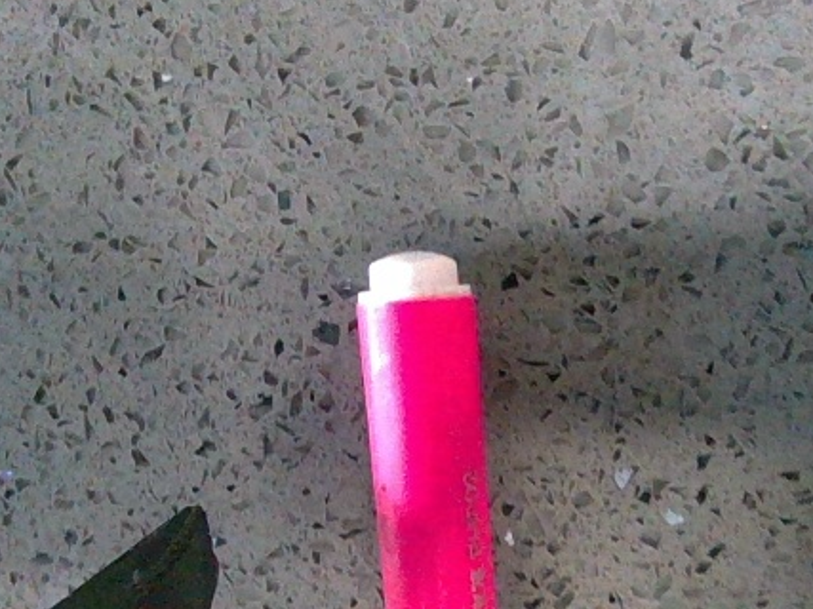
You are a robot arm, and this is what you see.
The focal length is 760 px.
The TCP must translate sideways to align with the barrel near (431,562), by 1 centimetre left.
